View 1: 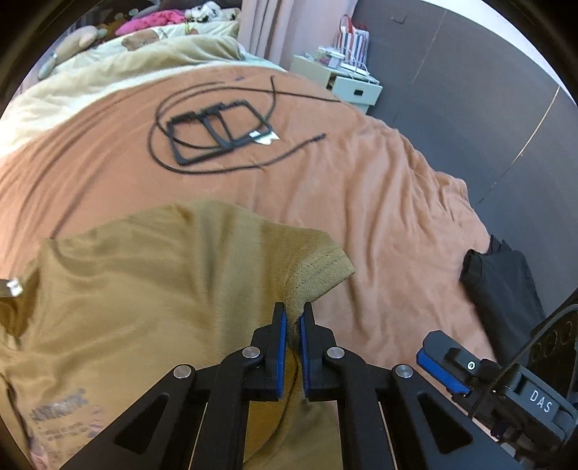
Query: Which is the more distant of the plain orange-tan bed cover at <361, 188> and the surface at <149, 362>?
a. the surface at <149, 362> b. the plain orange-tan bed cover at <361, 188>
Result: b
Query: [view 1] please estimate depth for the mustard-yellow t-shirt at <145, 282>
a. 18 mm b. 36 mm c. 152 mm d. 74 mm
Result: c
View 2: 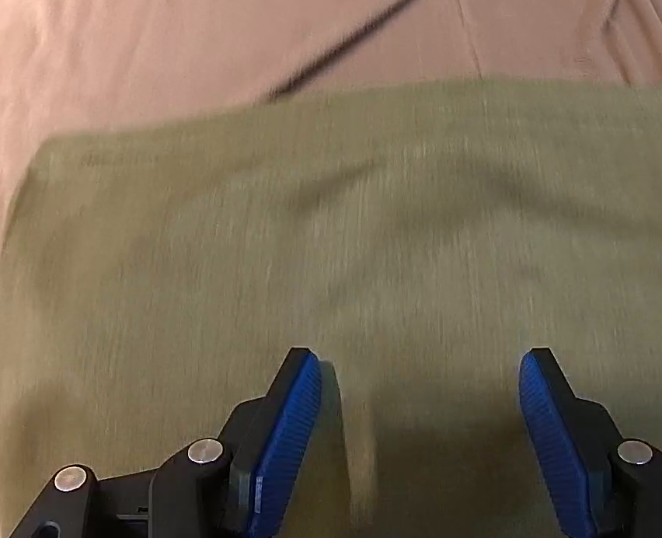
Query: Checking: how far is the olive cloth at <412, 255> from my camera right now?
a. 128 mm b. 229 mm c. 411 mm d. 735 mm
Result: a
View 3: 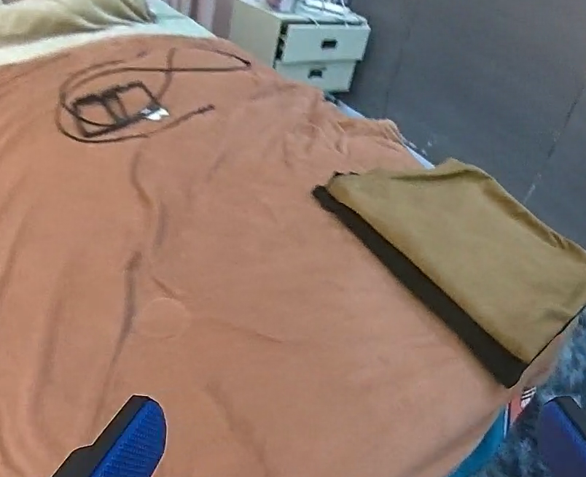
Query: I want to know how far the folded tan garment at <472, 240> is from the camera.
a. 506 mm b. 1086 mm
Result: a
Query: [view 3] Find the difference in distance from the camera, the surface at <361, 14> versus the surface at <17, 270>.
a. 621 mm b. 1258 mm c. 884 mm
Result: b
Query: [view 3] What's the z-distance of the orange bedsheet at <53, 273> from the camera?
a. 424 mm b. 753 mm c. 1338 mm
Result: a
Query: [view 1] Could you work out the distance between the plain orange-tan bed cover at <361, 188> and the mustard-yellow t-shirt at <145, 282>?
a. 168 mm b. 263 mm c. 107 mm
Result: b
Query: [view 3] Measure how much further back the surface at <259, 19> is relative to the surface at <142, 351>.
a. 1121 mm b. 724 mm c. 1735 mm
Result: a
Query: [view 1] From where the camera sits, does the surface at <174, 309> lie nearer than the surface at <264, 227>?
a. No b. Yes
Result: b
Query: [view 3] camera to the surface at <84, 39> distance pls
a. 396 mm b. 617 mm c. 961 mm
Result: c
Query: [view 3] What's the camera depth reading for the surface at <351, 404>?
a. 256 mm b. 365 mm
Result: b
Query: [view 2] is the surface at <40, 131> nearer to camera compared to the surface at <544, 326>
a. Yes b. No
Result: b
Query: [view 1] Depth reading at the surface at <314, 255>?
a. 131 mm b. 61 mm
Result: a
